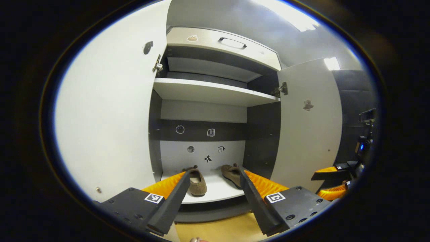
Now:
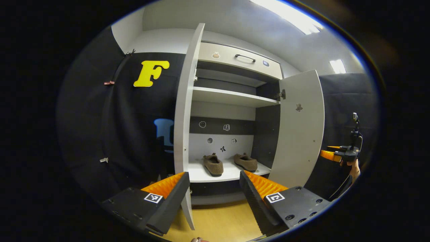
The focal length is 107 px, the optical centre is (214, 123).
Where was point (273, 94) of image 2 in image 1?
[270, 89]
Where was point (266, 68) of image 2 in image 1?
[260, 55]
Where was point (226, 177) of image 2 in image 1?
[210, 198]
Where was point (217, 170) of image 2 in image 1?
[199, 191]
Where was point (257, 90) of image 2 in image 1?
[248, 86]
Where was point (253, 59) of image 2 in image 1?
[244, 44]
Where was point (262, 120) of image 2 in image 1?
[256, 122]
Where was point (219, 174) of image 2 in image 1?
[202, 195]
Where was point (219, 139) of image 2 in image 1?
[203, 147]
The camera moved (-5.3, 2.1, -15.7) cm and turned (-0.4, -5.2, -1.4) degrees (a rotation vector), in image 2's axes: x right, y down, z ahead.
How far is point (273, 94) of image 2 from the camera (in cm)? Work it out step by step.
In image 1: (270, 89)
Lens distortion: too large to triangulate
Depth by eye ≈ 58.9 cm
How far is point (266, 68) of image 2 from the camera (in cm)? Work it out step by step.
In image 1: (260, 55)
Lens distortion: too large to triangulate
Depth by eye ≈ 49.4 cm
